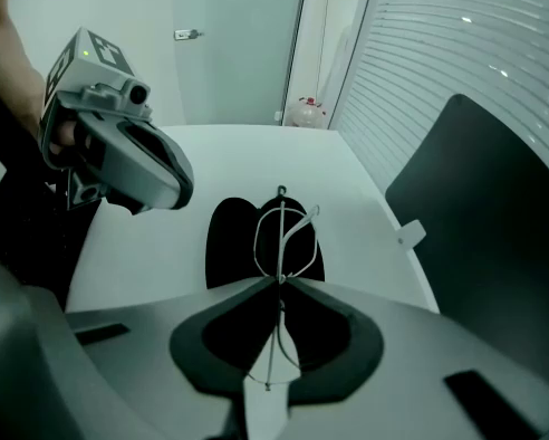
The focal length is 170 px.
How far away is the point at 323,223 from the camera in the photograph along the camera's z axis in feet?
0.898

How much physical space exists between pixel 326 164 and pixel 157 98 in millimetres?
1472

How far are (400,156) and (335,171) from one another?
139 millimetres

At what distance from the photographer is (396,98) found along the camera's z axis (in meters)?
0.242

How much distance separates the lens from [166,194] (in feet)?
0.316

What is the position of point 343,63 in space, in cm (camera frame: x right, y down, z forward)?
(20.4, -46.1, 35.3)

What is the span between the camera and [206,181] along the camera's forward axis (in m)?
0.301

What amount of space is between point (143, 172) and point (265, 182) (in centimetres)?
24.0

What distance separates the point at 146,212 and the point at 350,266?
0.344 m

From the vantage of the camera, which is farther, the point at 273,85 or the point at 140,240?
the point at 273,85

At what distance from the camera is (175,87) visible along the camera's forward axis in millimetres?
946

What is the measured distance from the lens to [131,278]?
20.0cm

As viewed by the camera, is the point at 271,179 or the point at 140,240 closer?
the point at 140,240

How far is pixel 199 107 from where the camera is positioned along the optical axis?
3.637 feet

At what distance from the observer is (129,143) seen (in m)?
0.088

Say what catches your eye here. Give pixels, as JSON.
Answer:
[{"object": "thin wire-framed glasses", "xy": [287, 229]}]

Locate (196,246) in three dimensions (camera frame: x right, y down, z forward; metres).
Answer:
(-0.113, 0.040, 0.237)

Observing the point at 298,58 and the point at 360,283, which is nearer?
the point at 360,283
